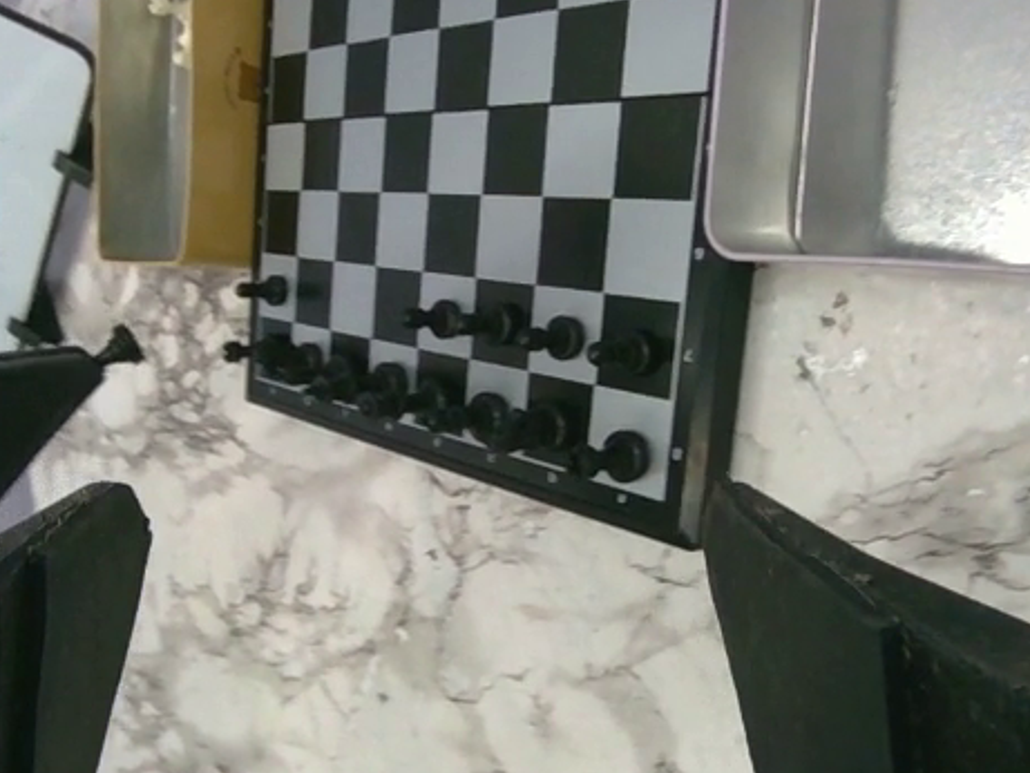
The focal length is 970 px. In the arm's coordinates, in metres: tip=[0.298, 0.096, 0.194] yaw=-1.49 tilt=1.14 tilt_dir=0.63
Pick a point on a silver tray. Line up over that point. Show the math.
Silver tray: pixel (1017, 25)
Spot straight below the gripper: (932, 448)
Gap right in the picture ~ 0.026 m
Gap up in the picture ~ 0.108 m
Picture right, in the arm's axes = (cos(yaw), sin(yaw)) = (cos(-1.49), sin(-1.49)) = (0.081, -0.997)
Picture up, in the arm's axes = (-sin(yaw), cos(yaw)) = (0.997, 0.081)
Move = gap right * picture right + gap up * picture up = 0.026 * (0.081, -0.997) + 0.108 * (0.997, 0.081) = (0.110, -0.017) m
New position = tip + move = (0.298, 0.096) + (0.110, -0.017) = (0.408, 0.079) m
Length of the move = sqrt(0.110**2 + (-0.017)**2) = 0.111 m
Lined up already (within 0.02 m)? 0.111 >= 0.02, so no
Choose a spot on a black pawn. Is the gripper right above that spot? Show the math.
Black pawn: pixel (269, 289)
Spot straight below the gripper: (932, 448)
Gap right in the picture ~ -0.304 m
Gap up in the picture ~ 0.068 m
Picture right, in the arm's axes = (cos(yaw), sin(yaw)) = (cos(-1.49), sin(-1.49)) = (0.081, -0.997)
Picture up, in the arm's axes = (-sin(yaw), cos(yaw)) = (0.997, 0.081)
Move = gap right * picture right + gap up * picture up = -0.304 * (0.081, -0.997) + 0.068 * (0.997, 0.081) = (0.043, 0.309) m
New position = tip + move = (0.298, 0.096) + (0.043, 0.309) = (0.341, 0.405) m
Length of the move = sqrt(0.043**2 + 0.309**2) = 0.312 m
Lined up (within 0.02 m)? 0.312 >= 0.02, so no
